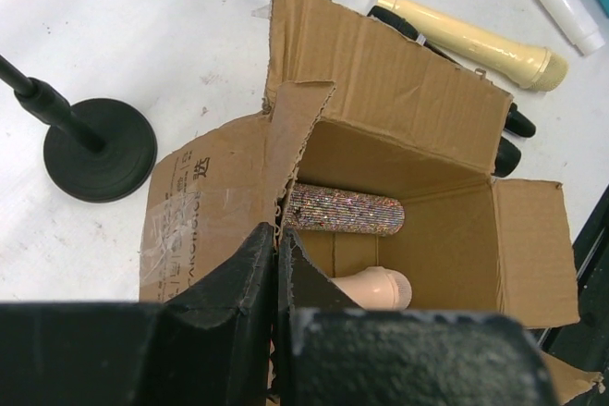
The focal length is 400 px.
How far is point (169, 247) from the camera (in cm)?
18.7
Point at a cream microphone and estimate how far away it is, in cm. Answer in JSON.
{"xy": [534, 67], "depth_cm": 44.8}
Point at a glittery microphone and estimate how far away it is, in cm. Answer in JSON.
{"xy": [324, 209], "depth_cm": 34.2}
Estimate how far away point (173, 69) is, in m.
0.44
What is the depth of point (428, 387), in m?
0.03
